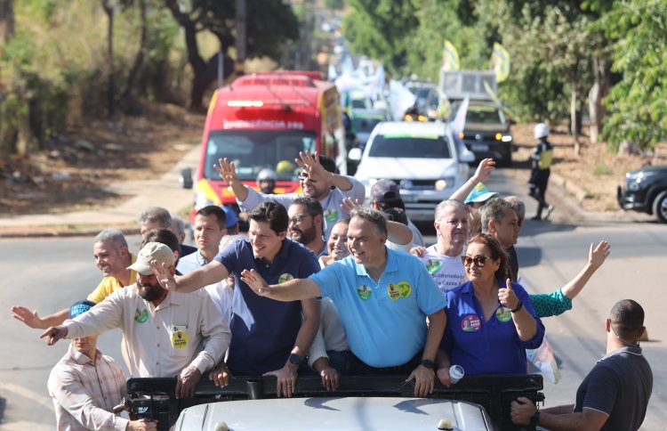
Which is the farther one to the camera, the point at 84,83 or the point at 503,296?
the point at 84,83

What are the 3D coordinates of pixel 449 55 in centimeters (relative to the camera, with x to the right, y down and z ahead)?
(466, -640, 4503)

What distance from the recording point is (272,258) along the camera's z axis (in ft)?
19.6

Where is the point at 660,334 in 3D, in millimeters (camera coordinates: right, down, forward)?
(3398, 1234, 11672)

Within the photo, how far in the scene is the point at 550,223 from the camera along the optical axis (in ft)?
66.2

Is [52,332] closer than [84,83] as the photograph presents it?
Yes

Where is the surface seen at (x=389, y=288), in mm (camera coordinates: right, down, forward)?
(272, 359, 5488)

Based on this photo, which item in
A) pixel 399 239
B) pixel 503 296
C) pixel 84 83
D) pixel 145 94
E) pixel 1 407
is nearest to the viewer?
pixel 503 296

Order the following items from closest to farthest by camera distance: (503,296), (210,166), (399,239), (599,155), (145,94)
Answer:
(503,296) < (399,239) < (210,166) < (599,155) < (145,94)

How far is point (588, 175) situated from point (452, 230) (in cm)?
2096

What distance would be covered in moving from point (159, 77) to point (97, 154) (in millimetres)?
21408

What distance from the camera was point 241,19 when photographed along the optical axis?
110 feet

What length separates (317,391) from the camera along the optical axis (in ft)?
17.5

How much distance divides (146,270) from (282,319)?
30.2 inches

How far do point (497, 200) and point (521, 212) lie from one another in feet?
1.01

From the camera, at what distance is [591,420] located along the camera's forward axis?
5289 millimetres

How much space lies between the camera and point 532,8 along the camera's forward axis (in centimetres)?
3319

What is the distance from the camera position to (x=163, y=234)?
6.81m

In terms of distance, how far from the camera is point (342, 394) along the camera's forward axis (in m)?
5.23

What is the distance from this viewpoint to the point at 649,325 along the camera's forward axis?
12078 millimetres

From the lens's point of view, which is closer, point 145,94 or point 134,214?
point 134,214

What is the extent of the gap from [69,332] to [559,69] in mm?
29059

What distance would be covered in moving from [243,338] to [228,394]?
0.56 m
